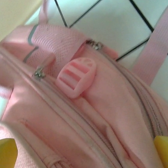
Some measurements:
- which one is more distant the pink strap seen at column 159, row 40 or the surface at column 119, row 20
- the surface at column 119, row 20
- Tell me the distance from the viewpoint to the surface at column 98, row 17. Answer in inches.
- 9.1 in
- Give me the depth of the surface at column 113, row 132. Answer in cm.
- 11.2 cm
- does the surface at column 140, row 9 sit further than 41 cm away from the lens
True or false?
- false
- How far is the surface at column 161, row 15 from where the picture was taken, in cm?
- 18.3 cm
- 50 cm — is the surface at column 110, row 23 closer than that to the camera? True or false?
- true
